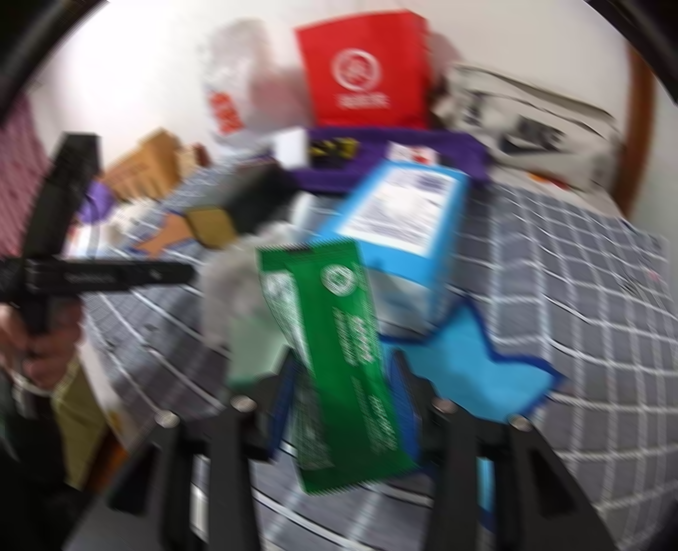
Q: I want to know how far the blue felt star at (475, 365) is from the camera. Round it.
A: 15 cm
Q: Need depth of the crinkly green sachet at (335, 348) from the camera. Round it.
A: 11 cm
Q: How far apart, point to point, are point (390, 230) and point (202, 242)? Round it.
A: 24 cm
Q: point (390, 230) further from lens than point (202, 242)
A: no
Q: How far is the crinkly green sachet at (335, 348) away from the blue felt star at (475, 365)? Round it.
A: 10 cm
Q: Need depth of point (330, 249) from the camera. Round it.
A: 13 cm
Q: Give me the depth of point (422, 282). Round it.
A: 14 cm
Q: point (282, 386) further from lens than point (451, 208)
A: no
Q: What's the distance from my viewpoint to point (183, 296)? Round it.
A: 24 cm
